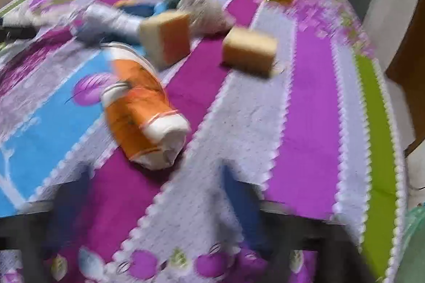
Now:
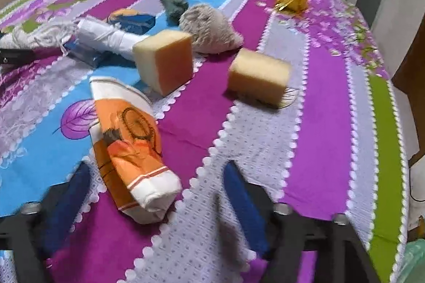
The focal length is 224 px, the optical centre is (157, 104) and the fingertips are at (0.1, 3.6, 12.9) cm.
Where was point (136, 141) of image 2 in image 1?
[149, 91]
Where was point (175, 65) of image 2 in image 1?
[177, 39]
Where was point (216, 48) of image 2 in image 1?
[211, 28]
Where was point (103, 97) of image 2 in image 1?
[117, 58]
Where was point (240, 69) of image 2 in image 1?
[233, 42]
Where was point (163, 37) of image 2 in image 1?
[165, 15]
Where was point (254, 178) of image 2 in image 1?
[253, 130]
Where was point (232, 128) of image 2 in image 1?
[229, 91]
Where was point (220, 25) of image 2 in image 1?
[214, 7]
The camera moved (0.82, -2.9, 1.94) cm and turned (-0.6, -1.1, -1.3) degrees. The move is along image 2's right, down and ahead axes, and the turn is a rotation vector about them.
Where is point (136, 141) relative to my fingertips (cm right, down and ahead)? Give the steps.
Match in image 1: (149, 91)
Lens distortion: small
With the camera's turn undone = (149, 91) rotated by (0.6, 1.1, 1.3) degrees = (154, 89)
Parallax in y = 89 - 141 = -52 px
Pixels from centre = 89 - 104 = -15 px
Depth = (focal length * move down - pixels from centre * move ahead) / parallax = (224 * (-2.9) - (-15) * 1.94) / (-52) = (-649.6 - (-29.1)) / (-52) = -620.5 / (-52) = 11.9 cm
Right of the camera = (x - centre x) * depth / focal length = (136 - 157) * 11.9 / 224 = -1.1 cm
Down from the camera = (y - centre y) * depth / focal length = (141 - 104) * 11.9 / 224 = 2.0 cm
From the fingertips = (right, down, depth) - fingertips = (-1.1, 2.0, 11.9) - (0.1, 3.6, 12.9) = (-1.2, -1.6, -1.0) cm
Between the fingers? no
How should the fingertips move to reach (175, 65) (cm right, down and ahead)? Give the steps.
Match in image 1: (177, 39)
Lens distortion: small
With the camera's turn undone = (177, 39) rotated by (0.6, 1.1, 1.3) degrees = (183, 37)
Parallax in y = 37 - 65 = -28 px
Pixels from centre = 37 - 104 = -67 px
Depth = (focal length * move down - pixels from centre * move ahead) / parallax = (224 * (-2.9) - (-67) * 1.94) / (-28) = (-649.6 - (-129.98)) / (-28) = -519.62 / (-28) = 18.6 cm
Right of the camera = (x - centre x) * depth / focal length = (175 - 157) * 18.6 / 224 = 1.5 cm
Down from the camera = (y - centre y) * depth / focal length = (65 - 104) * 18.6 / 224 = -3.2 cm
From the fingertips = (right, down, depth) - fingertips = (1.5, -3.2, 18.6) - (0.1, 3.6, 12.9) = (1.4, -6.8, 5.7) cm
Between the fingers? no
